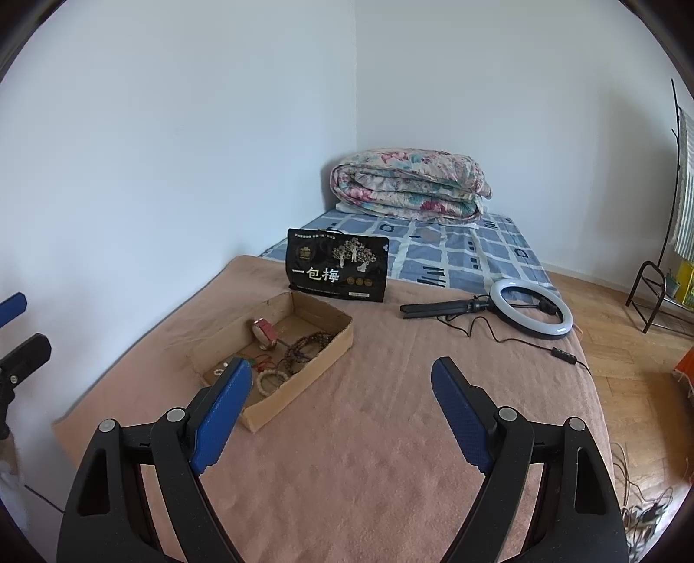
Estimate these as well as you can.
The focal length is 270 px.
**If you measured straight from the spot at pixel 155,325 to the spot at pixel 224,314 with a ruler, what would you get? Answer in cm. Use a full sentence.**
The spot at pixel 224,314 lies at a distance from the spot at pixel 155,325 of about 19.3cm.

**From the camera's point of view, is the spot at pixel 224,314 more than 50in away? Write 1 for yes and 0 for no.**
0

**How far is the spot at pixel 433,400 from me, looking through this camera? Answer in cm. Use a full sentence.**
The spot at pixel 433,400 is at a depth of 37.5cm.

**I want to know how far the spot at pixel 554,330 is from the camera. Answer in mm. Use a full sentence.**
The camera sees the spot at pixel 554,330 at a depth of 452mm.

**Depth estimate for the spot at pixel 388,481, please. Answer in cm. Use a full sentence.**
In this image, the depth of the spot at pixel 388,481 is roughly 26.9cm.

